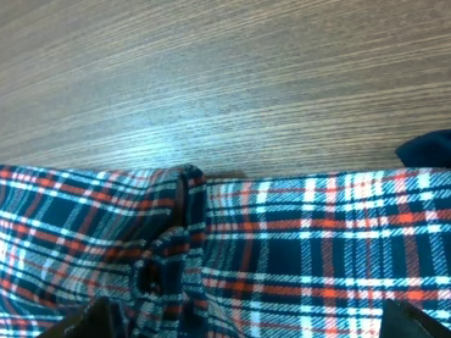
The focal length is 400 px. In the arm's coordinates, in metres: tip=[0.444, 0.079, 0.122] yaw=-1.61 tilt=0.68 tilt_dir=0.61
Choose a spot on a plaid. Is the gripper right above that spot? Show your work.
Plaid: pixel (334, 247)
Going straight down, the gripper lands at: (358, 261)
Error right in the picture ≈ -0.012 m
Error up in the picture ≈ 0.007 m
Picture right, in the arm's axes = (cos(yaw), sin(yaw)) = (cos(-1.61), sin(-1.61)) = (-0.039, -0.999)
Picture up, in the arm's axes = (-sin(yaw), cos(yaw)) = (0.999, -0.039)
Move = error right · picture right + error up · picture up = -0.012 · (-0.039, -0.999) + 0.007 · (0.999, -0.039) = (0.007, 0.012) m
Target = tip + move = (0.444, 0.079) + (0.007, 0.012) = (0.451, 0.091) m
Length of the move = √(0.007² + 0.012²) = 0.014 m
Lined up (within 0.02 m)? 0.014 < 0.02, so yes
